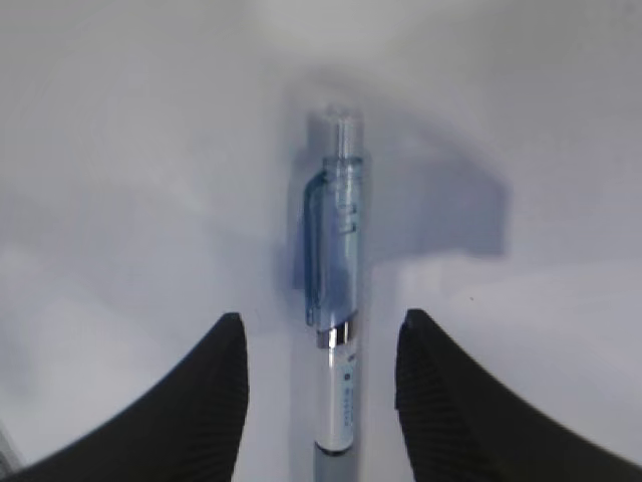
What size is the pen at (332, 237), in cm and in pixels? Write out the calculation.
Physical size ~ 10.0 cm
Edges: (329, 455), (335, 106)
Size in the image = sqrt((335 - 329)**2 + (455 - 106)**2) = 349 px
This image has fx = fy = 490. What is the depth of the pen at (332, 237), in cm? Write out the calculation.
Distance = focal length * physical size / size in the image = 490 * 10.0 / 349 = 14.0 cm
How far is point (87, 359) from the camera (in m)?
0.154
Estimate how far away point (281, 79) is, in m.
0.131
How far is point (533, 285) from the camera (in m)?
0.142
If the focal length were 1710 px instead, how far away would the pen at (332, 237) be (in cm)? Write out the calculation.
Distance = focal length * physical size / size in the image = 1710 * 10.0 / 349 = 49.0 cm
